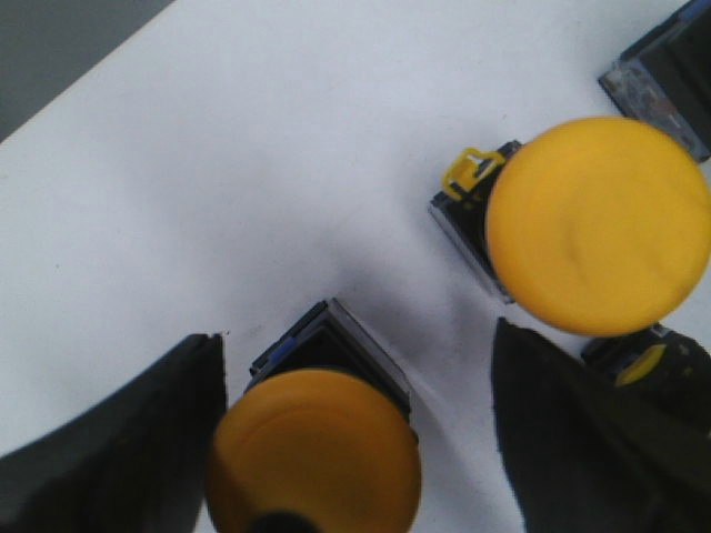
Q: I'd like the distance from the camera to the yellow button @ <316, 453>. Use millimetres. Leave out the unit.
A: 93
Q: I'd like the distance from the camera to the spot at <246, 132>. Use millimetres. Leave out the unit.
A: 167
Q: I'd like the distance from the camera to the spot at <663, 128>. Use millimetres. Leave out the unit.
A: 152
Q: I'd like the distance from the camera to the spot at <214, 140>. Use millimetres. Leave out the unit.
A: 167
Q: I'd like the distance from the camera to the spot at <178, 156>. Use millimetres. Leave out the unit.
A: 167
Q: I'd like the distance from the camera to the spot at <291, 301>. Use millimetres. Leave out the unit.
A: 168
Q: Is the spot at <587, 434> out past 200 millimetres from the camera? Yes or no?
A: No.
